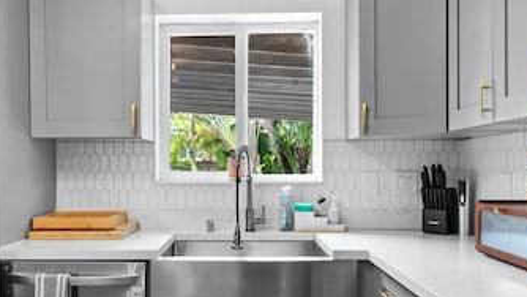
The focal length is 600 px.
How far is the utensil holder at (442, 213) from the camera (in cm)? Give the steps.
Edge pixels: (439, 187), (439, 234)
Physical size ≈ 23.7 cm
Size in the image = 234 - 187 = 47 px
Distance = focal length · physical size / size in the image = 600 · 23.7 / 47 = 302.6 cm
